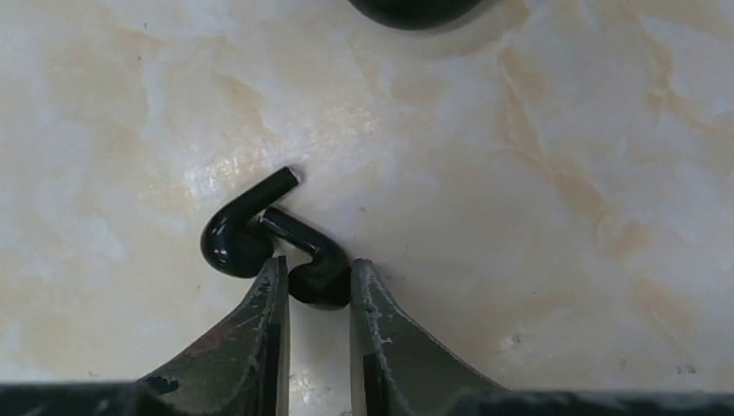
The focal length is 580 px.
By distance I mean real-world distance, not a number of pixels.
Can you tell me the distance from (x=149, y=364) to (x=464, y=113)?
4.38 inches

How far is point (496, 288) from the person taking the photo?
150 millimetres

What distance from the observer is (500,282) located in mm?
150

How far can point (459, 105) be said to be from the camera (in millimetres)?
144

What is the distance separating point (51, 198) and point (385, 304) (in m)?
0.108

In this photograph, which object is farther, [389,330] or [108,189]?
[108,189]

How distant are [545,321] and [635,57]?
68 millimetres

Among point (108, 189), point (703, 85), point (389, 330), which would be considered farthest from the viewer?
point (108, 189)

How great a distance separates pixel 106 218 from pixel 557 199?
0.120 metres

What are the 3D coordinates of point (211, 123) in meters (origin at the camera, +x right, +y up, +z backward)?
(-0.041, 0.022, -0.152)

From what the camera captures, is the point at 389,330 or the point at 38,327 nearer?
the point at 389,330

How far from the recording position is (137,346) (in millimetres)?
164

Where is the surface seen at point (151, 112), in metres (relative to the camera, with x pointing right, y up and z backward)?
(-0.058, 0.026, -0.154)

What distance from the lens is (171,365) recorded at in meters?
0.081

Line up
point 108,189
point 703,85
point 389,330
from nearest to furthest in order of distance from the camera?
1. point 389,330
2. point 703,85
3. point 108,189

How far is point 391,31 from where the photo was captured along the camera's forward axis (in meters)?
0.144

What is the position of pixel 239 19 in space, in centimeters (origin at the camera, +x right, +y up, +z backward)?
(-3.3, 4.9, -14.7)

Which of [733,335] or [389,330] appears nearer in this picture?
[389,330]

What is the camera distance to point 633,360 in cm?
14.9

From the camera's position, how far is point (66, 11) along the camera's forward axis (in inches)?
5.99

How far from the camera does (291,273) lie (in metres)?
0.127

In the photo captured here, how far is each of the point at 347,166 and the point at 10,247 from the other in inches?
4.02

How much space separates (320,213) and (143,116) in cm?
5.5
